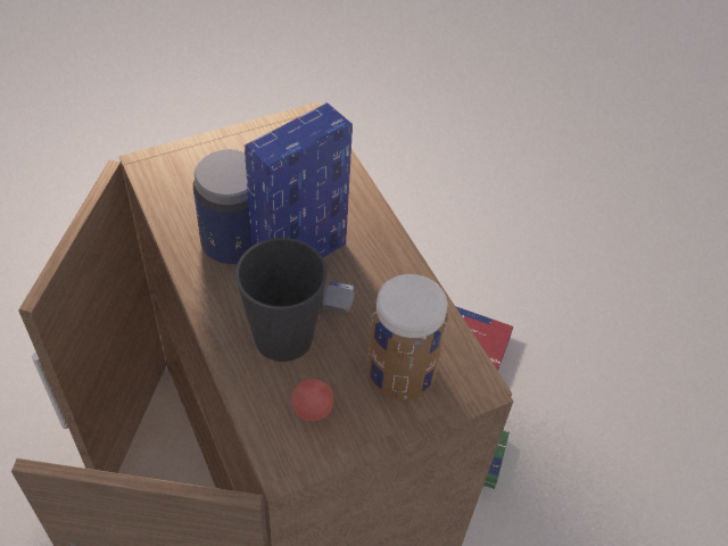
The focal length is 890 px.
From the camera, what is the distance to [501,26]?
2.014m

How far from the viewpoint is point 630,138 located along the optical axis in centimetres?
180.4

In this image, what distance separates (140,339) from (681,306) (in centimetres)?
91.1

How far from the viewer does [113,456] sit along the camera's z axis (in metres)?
1.258

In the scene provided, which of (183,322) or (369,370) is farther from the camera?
(183,322)

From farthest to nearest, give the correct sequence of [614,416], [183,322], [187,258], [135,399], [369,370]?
[614,416]
[135,399]
[183,322]
[187,258]
[369,370]

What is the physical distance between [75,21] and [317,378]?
137.6cm

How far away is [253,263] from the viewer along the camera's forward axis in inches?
33.75

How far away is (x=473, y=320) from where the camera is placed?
4.779 feet

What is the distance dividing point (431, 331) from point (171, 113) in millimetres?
1146

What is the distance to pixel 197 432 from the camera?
4.348 ft

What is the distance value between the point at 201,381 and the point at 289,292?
28.3cm

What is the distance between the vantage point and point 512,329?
145.1 centimetres

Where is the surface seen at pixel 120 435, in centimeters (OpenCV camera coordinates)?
(-34.7, 23.0, 126.6)

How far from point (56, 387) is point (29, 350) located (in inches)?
16.57

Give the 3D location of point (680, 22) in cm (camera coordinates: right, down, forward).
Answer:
(73.2, -58.0, 206.1)

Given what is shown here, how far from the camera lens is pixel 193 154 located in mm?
1072

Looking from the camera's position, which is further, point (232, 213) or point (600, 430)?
point (600, 430)

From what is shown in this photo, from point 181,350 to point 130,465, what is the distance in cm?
25.7

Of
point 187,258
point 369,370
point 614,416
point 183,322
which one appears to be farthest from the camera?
point 614,416

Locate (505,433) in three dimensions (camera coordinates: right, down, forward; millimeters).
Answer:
(212, 241, 1337)

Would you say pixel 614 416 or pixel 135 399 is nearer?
pixel 135 399

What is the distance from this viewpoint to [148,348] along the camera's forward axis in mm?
1307
